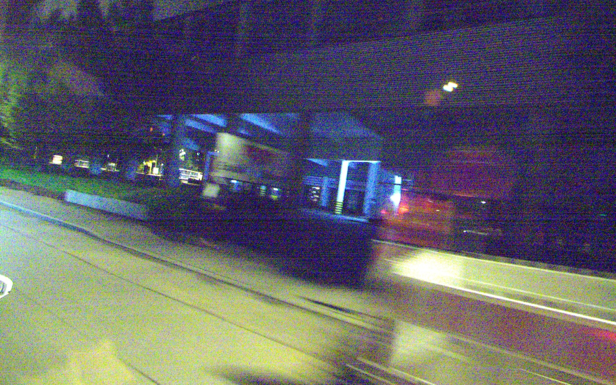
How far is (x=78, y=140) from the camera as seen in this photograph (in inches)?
542

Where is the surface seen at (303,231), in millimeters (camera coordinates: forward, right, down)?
(12626, -234, 1151)

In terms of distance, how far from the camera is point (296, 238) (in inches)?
432

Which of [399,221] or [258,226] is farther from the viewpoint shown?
[399,221]

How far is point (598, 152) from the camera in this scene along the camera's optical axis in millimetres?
16638

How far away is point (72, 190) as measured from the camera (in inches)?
596

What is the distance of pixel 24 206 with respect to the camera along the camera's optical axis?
10.8m

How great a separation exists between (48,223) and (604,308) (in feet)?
39.0

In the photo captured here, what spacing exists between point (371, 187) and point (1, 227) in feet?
104

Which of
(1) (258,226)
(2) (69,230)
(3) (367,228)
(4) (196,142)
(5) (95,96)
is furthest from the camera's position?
(4) (196,142)

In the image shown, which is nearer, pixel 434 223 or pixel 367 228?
pixel 367 228

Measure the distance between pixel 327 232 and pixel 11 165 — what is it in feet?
87.2

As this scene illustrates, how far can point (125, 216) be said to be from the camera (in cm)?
1145

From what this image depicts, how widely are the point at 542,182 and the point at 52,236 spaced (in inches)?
519

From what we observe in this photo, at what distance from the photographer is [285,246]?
30.3ft

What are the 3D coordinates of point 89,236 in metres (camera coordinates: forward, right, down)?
(7.81, -5.44, 0.85)

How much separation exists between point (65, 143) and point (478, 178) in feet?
57.0

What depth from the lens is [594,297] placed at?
3545 millimetres

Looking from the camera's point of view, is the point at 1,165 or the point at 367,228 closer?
the point at 367,228

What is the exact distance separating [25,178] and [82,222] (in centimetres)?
1329

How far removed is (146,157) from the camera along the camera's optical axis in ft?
52.1

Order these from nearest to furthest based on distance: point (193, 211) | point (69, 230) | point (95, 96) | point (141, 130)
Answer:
point (69, 230), point (193, 211), point (95, 96), point (141, 130)

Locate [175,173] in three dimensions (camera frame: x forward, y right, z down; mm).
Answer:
(19098, -8055, -1585)
